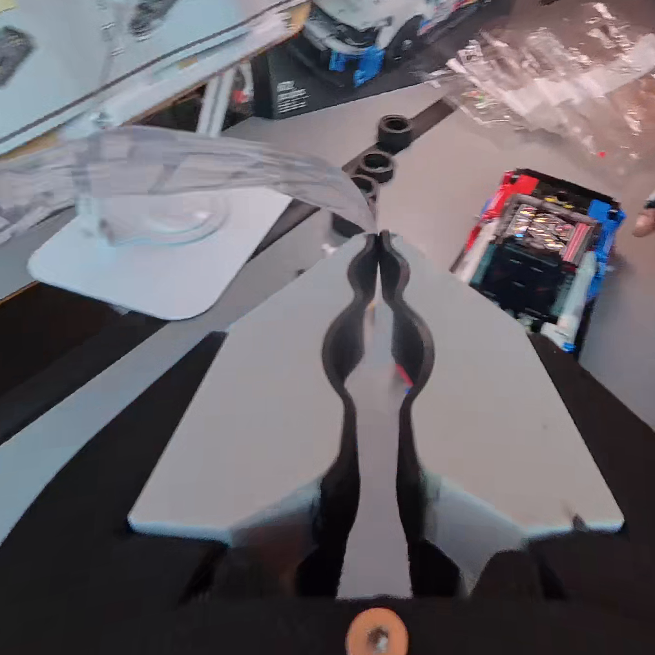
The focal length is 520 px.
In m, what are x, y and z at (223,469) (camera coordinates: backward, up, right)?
(-0.075, -0.019, -0.013)

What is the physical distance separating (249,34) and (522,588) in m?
0.418

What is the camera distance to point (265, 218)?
0.502 m

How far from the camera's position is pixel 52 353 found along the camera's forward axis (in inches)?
16.15

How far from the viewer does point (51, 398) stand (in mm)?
386

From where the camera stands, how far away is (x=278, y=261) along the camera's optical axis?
472 mm

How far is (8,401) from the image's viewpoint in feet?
1.262

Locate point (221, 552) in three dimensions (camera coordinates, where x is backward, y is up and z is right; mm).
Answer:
(-66, -26, -12)

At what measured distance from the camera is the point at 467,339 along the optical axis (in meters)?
0.093

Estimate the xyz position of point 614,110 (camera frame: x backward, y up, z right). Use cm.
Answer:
(-57.3, 26.4, 34.8)

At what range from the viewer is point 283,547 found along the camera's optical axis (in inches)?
2.85

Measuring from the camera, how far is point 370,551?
0.319 m

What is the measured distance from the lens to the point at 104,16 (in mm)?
309
